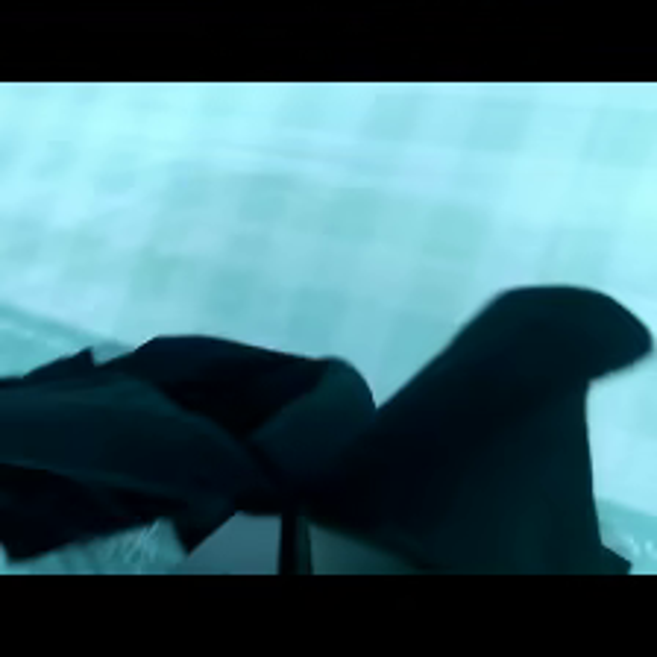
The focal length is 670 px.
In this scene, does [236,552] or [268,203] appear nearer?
[236,552]

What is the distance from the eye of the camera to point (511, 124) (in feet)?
1.446

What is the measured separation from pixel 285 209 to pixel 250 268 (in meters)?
0.050

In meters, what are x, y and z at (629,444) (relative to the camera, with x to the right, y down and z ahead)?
(0.191, 0.044, 0.374)

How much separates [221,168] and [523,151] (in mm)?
224

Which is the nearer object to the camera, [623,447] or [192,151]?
[623,447]

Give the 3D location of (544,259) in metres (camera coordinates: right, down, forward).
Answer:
(0.161, -0.066, 0.418)

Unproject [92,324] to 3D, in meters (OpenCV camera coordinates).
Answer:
(-0.156, -0.033, 0.542)

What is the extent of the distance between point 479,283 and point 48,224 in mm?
366

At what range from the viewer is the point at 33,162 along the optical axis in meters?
0.597

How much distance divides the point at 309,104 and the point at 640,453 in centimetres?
33.2

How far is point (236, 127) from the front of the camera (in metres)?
0.528

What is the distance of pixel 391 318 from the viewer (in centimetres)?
44.5

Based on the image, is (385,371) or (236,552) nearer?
(236,552)

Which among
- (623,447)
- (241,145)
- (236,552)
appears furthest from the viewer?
(241,145)

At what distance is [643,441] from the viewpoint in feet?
1.218

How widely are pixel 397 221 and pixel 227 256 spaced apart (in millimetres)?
130

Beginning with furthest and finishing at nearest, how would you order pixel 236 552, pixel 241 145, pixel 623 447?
pixel 241 145, pixel 623 447, pixel 236 552

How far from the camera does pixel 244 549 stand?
0.466 feet

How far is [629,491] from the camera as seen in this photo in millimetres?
369

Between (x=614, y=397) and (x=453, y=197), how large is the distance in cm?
16.4

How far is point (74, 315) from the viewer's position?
0.551m

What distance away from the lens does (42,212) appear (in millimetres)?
585
